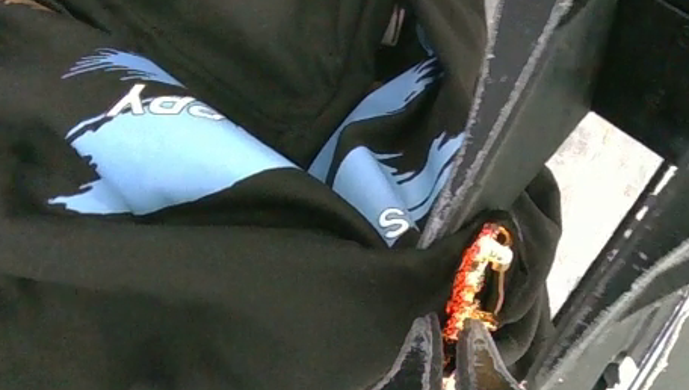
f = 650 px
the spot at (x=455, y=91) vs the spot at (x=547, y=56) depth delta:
0.138 m.
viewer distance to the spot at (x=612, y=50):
0.165 m.
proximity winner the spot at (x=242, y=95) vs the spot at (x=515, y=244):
The spot at (x=515, y=244).
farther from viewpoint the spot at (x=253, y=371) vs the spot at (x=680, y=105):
The spot at (x=253, y=371).
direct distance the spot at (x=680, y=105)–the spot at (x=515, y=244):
0.056 m.
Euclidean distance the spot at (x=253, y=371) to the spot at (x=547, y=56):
0.142 m.
